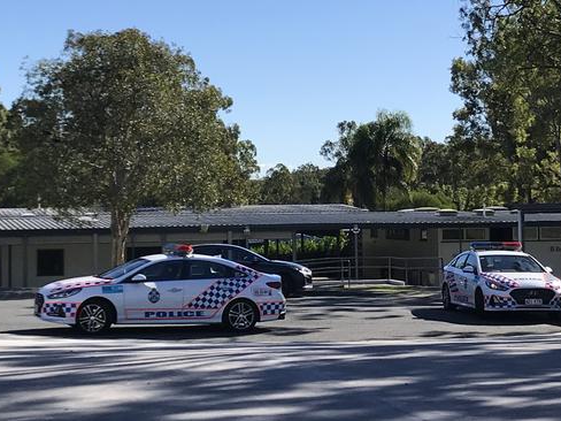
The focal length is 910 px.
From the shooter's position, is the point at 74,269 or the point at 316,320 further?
the point at 74,269

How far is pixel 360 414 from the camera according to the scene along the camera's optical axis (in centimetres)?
739

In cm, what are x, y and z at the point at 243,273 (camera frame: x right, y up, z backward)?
(-68, -113, -1643)

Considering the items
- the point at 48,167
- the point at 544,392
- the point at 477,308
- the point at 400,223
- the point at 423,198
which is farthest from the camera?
the point at 423,198

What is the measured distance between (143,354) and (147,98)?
1459 cm

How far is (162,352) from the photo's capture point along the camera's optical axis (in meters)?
12.0

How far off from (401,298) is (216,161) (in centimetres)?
665

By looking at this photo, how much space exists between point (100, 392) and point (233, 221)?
26.9 meters

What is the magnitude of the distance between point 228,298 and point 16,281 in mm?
20861

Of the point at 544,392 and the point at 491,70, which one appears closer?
the point at 544,392

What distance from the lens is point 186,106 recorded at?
25943 mm

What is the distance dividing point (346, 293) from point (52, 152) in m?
9.64

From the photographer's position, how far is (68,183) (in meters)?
25.1

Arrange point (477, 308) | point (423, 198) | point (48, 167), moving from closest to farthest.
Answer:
point (477, 308)
point (48, 167)
point (423, 198)

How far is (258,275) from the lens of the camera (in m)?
16.6

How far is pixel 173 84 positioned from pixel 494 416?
65.8ft

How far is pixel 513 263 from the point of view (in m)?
19.5

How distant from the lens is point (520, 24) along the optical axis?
28029 mm

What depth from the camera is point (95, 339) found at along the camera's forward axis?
1517 cm

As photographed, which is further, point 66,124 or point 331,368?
point 66,124

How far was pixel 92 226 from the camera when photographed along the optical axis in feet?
107

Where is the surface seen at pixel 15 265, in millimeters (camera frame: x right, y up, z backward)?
(-10294, -2121, -35147)

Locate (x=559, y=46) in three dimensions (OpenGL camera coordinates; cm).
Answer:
(857, 504, -2798)
